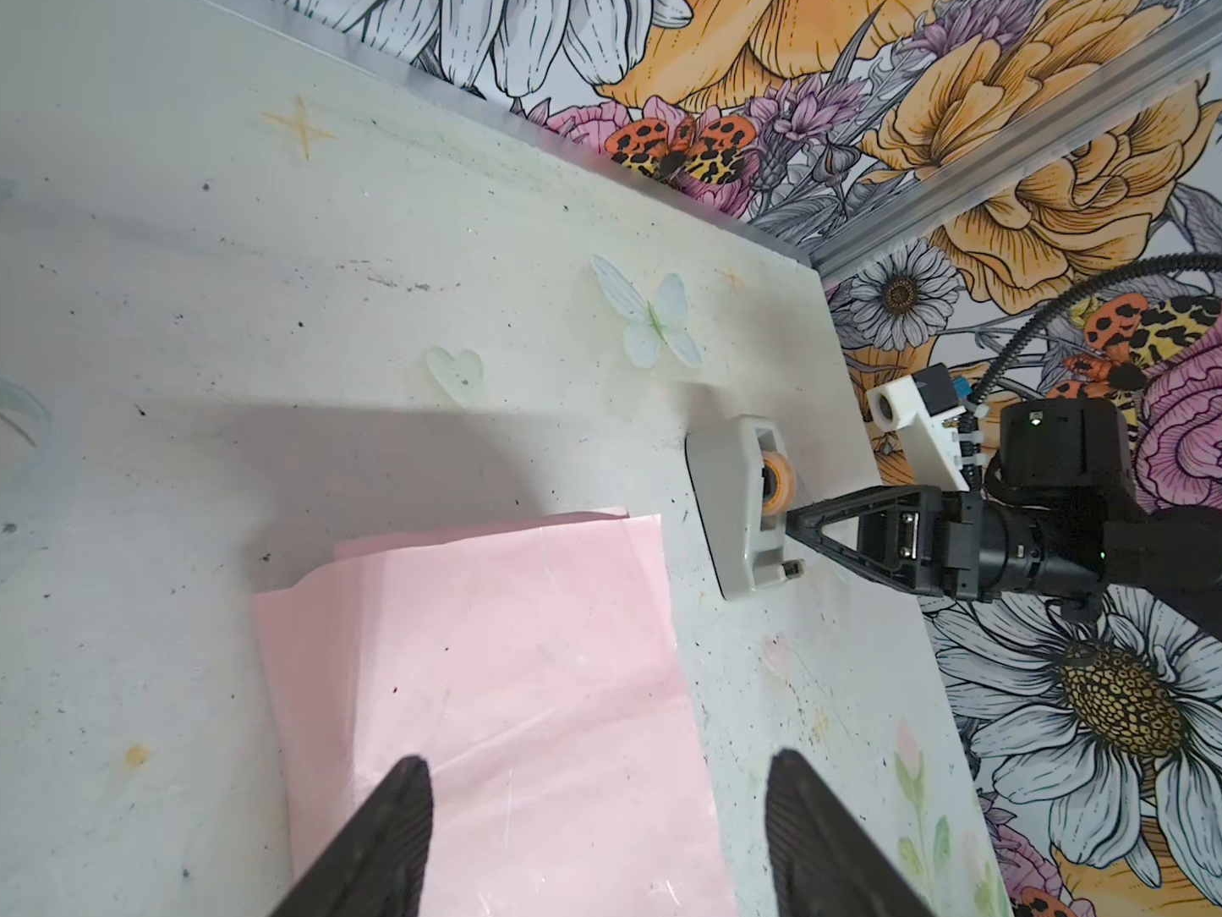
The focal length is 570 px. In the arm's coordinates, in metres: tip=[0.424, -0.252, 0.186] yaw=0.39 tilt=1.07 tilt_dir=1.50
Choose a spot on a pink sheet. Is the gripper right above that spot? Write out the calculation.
Pink sheet: pixel (479, 650)
Where the gripper would land: (303, 772)
Error right in the picture ≈ 0.025 m
Error up in the picture ≈ 0.034 m
Picture right, in the arm's axes = (cos(yaw), sin(yaw)) = (cos(0.39), sin(0.39)) = (0.925, 0.380)
Picture up, in the arm's axes = (-sin(yaw), cos(yaw)) = (-0.380, 0.925)
Move = error right · picture right + error up · picture up = 0.025 · (0.925, 0.380) + 0.034 · (-0.380, 0.925) = (0.010, 0.041) m
New position = tip + move = (0.424, -0.252) + (0.010, 0.041) = (0.434, -0.211) m
Distance to move = √(0.010² + 0.041²) = 0.042 m
Lined up (within 0.02 m)? 0.042 ≥ 0.02, so no
